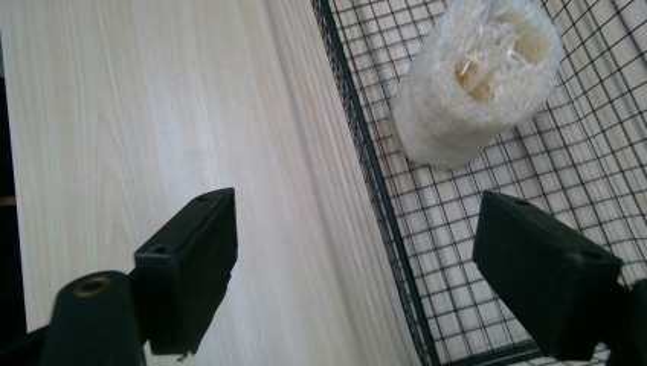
When you look at this picture and think about how far things are from the camera, which would you say is nearer, point x=135, y=63 or point x=237, y=296? point x=237, y=296
Give me the range from the camera to point x=17, y=139. ~24.5 cm
am i right that point x=553, y=314 is further from camera than point x=414, y=41 no
How far from the camera would you say point x=220, y=321 is? ~21.2 cm
